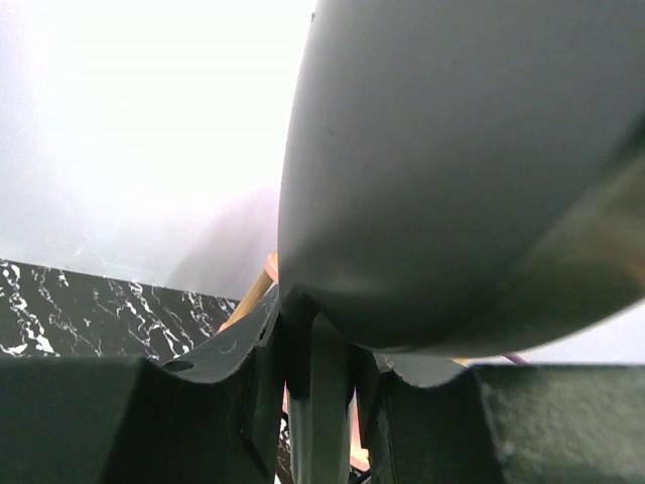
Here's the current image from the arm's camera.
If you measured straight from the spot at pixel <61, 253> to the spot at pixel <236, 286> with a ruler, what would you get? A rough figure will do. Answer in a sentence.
My estimate is 40 cm.

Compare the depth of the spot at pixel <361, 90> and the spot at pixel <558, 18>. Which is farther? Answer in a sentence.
The spot at pixel <361, 90>, it's more distant.

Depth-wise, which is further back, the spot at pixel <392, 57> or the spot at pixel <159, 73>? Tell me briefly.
The spot at pixel <159, 73>.

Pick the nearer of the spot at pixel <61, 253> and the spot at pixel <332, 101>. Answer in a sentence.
The spot at pixel <332, 101> is closer.

